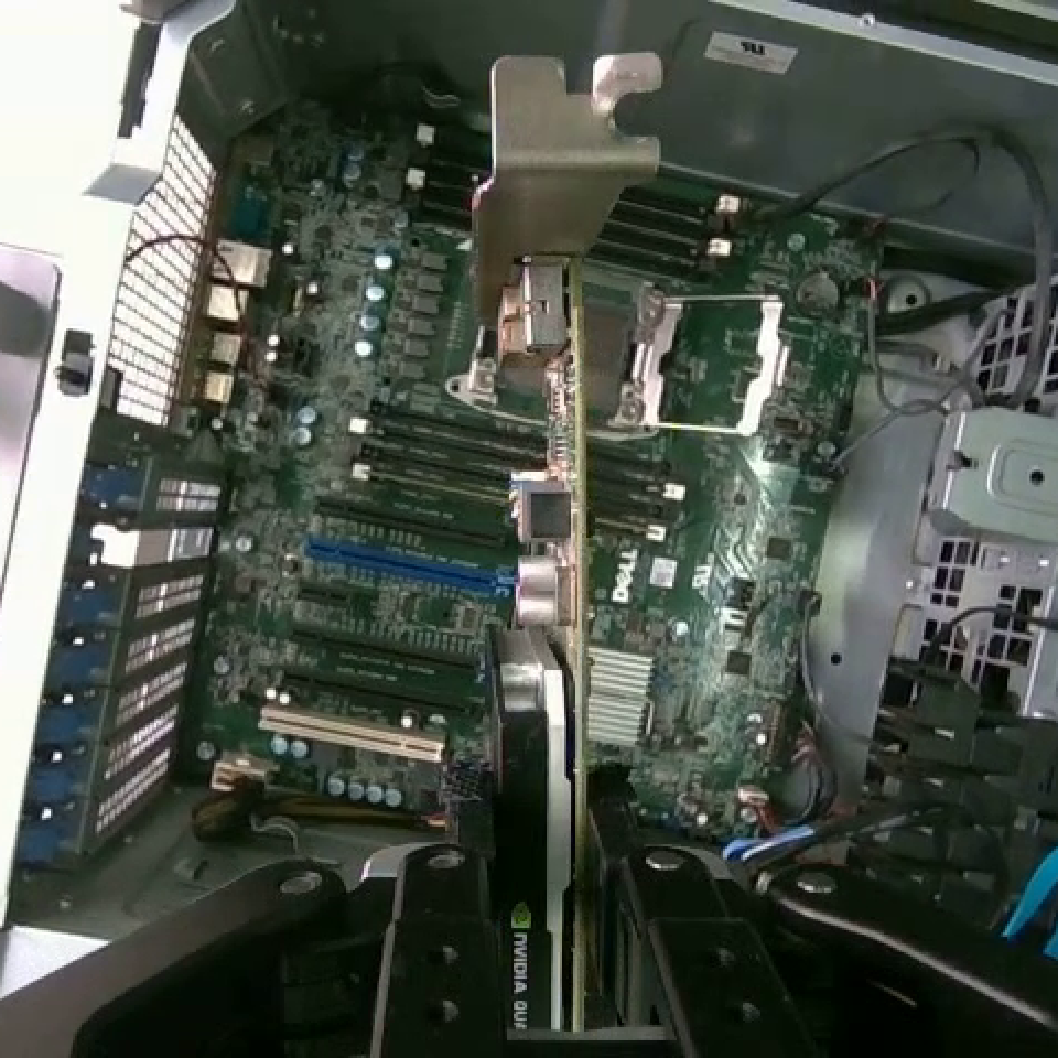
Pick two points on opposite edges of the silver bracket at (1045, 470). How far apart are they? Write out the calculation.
Real size ≈ 5.0 cm
Endpoints: (1036, 541), (1052, 419)
Size in pixels = √((1052 − 1036)² + (541 − 419)²) = 123 px
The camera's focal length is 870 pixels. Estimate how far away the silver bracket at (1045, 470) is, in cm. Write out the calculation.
Distance = focal length × real size ÷ size in pixels = 870 × 5.0 ÷ 123 = 35.4 cm
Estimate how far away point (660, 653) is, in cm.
42.0
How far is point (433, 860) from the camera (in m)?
0.110
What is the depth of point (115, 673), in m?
0.307
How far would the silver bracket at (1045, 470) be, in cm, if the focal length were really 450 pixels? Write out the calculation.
Distance = focal length × real size ÷ size in pixels = 450 × 5.0 ÷ 123 = 18.3 cm
